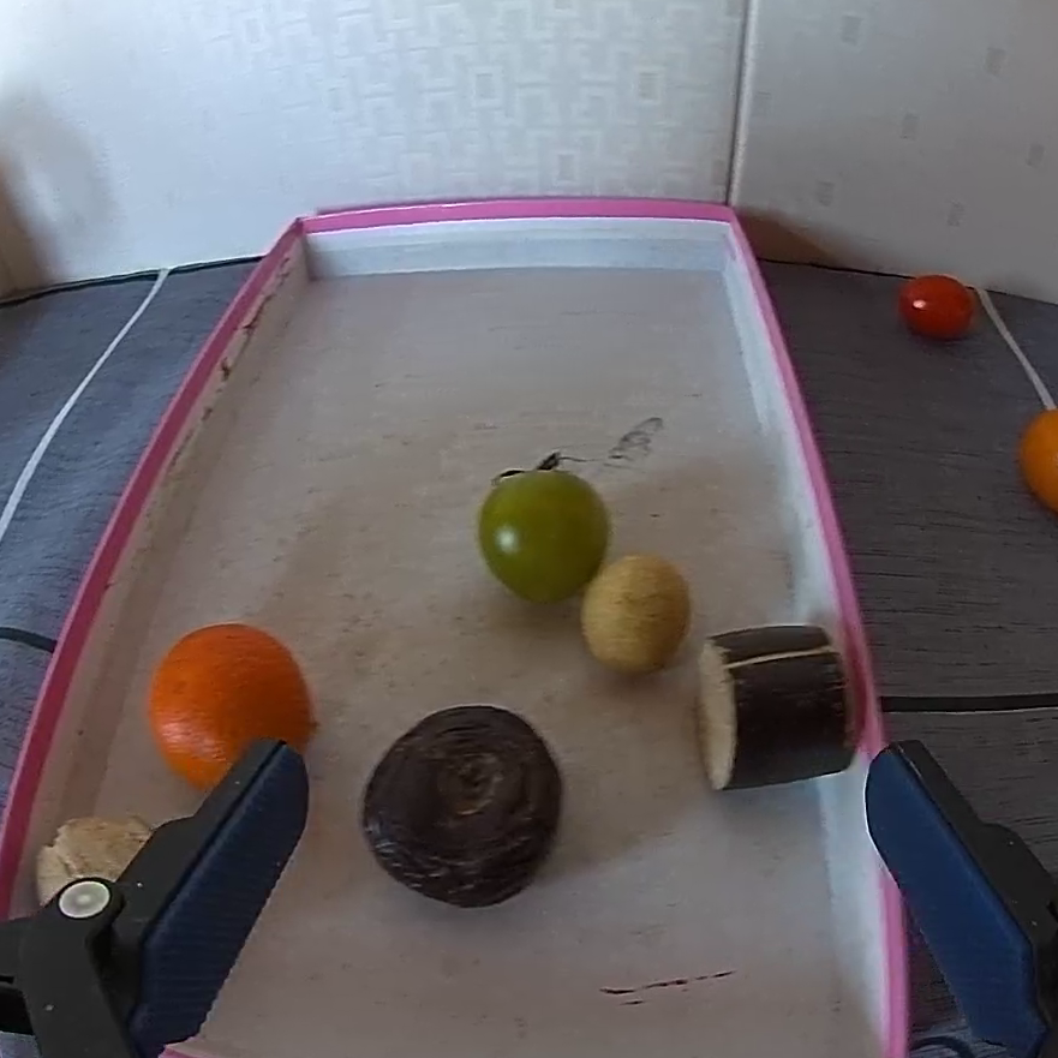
Prompt: How wide do my fingers need to spread to hold the green tomato at (541, 524)?
Response: ~3.1 centimeters

Prompt: Which of the pink-rimmed tray at (700, 957) and the green tomato at (541, 524) is at the front, depth-wise?
Response: the pink-rimmed tray

Prompt: need width of the small tan fruit at (634, 599)
Response: ~2.5 centimeters

Prompt: The green tomato at (541, 524) to the small tan fruit at (634, 599), how far?
Response: ~2.9 centimeters

